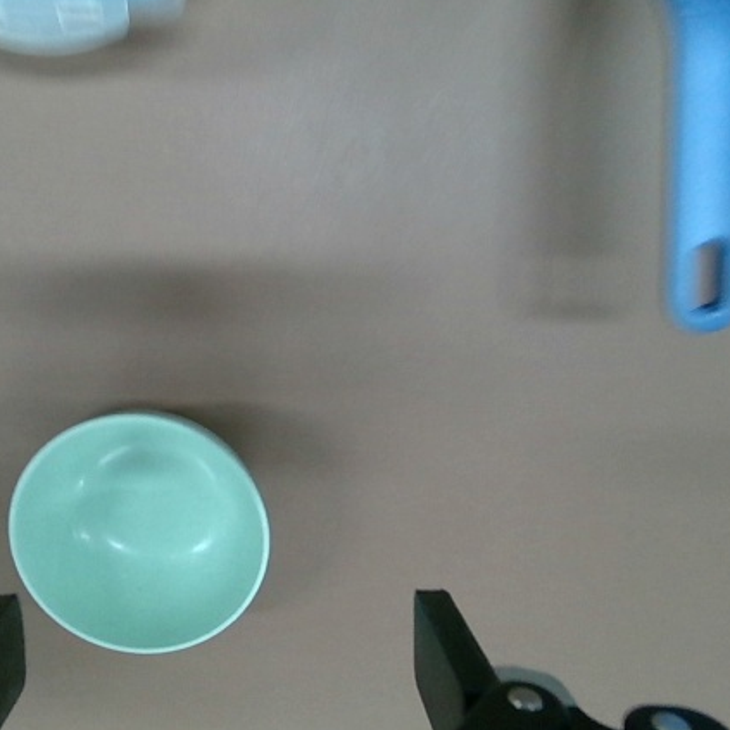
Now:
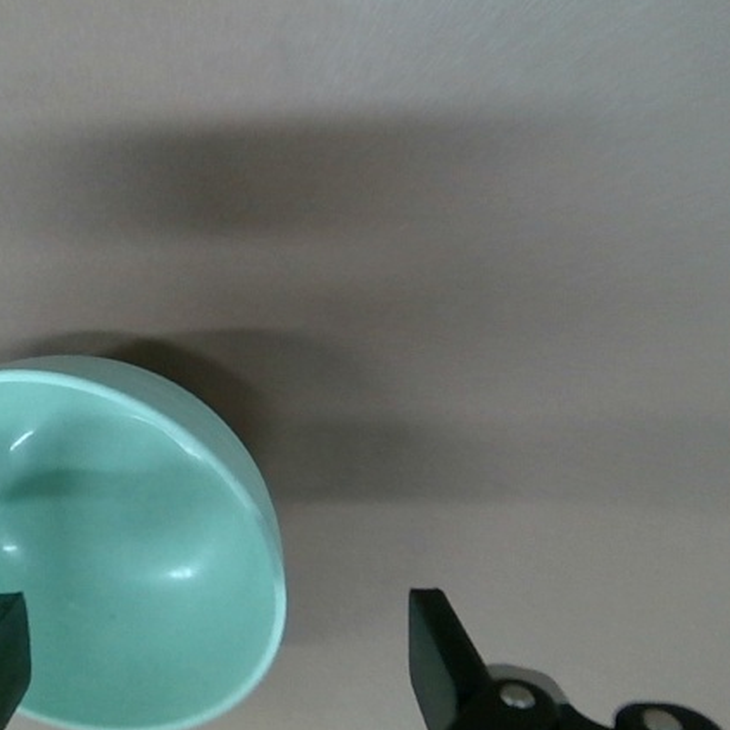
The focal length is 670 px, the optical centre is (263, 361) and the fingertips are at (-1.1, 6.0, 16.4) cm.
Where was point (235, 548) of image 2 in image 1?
[234, 531]
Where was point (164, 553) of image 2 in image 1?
[186, 536]
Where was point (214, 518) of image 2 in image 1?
[222, 512]
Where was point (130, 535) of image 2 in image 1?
[165, 524]
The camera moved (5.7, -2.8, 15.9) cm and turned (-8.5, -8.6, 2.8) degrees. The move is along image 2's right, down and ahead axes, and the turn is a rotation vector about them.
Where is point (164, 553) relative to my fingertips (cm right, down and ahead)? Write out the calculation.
Same point in image 1: (186, 536)
Lens distortion: small
Corrected for the turn = (186, 536) rotated by (8.5, 8.6, -2.8) degrees = (294, 433)
Parallax in x = 294 - 164 = 130 px
Pixels from centre = 294 - 263 = 31 px
Depth = (focal length × move right - pixels from centre × move ahead) / parallax = (670 × 5.7 - 31 × 15.9) / 130 = (3819 - 492.9) / 130 = 3326.1 / 130 = 25.6 cm
Right of the camera = (x - centre x) × depth / focal length = (164 - 263) × 25.6 / 670 = -3.8 cm
Down from the camera = (y - centre y) × depth / focal length = (553 - 361) × 25.6 / 670 = 7.3 cm
From the fingertips = (right, down, depth) - fingertips = (-3.8, 7.3, 25.6) - (-1.1, 6.0, 16.4) = (-2.7, 1.3, 9.2) cm
If I closed now, would that point be between the fingertips? no
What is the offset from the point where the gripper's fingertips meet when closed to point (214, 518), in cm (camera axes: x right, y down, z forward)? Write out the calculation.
Same point in image 1: (222, 512)
Lens distortion: small
Corrected for the turn = (222, 512) rotated by (8.5, 8.6, -2.8) degrees = (328, 410)
Parallax in x = 328 - 214 = 114 px
Pixels from centre = 328 - 263 = 65 px
Depth = (focal length × move right - pixels from centre × move ahead) / parallax = (670 × 5.7 - 65 × 15.9) / 114 = (3819 - 1033.5) / 114 = 2785.5 / 114 = 24.4 cm
Right of the camera = (x - centre x) × depth / focal length = (214 - 263) × 24.4 / 670 = -1.8 cm
Down from the camera = (y - centre y) × depth / focal length = (518 - 361) × 24.4 / 670 = 5.7 cm
From the fingertips = (right, down, depth) - fingertips = (-1.8, 5.7, 24.4) - (-1.1, 6.0, 16.4) = (-0.7, -0.3, 8.0) cm
If I closed now, would that point be between the fingertips? no
